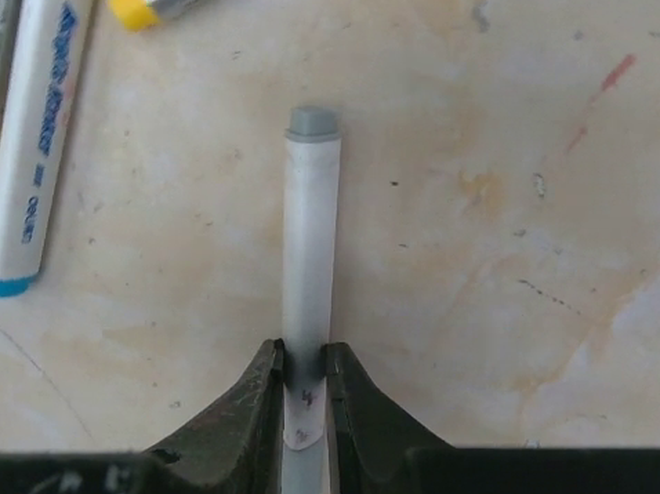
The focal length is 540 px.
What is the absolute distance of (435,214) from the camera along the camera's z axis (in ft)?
0.458

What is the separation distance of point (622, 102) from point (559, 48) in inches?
0.82

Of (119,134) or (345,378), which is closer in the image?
(345,378)

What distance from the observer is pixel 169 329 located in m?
0.149

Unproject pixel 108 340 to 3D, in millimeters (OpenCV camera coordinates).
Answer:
(-62, 26, 150)

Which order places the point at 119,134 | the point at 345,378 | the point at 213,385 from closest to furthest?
the point at 345,378, the point at 119,134, the point at 213,385

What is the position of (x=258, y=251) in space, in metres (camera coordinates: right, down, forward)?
(-0.019, 0.001, 0.142)

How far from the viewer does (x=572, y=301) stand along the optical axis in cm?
14.9

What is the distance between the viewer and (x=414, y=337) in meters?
0.152

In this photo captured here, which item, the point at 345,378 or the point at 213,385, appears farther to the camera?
the point at 213,385

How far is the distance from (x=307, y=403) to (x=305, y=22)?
0.097 meters

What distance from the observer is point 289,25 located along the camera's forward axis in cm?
12.3

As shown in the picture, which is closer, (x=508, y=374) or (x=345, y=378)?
(x=345, y=378)

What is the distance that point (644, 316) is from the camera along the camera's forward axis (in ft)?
0.498

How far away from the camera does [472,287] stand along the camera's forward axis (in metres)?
0.147

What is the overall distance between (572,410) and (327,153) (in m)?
0.109

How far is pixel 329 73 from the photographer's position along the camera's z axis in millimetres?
127

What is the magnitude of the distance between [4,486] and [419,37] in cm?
11.9

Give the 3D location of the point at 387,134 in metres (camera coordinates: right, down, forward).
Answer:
(0.014, -0.027, 0.132)

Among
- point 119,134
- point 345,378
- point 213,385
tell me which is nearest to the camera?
point 345,378

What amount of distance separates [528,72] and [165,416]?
136 millimetres

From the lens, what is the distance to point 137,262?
14.2 centimetres
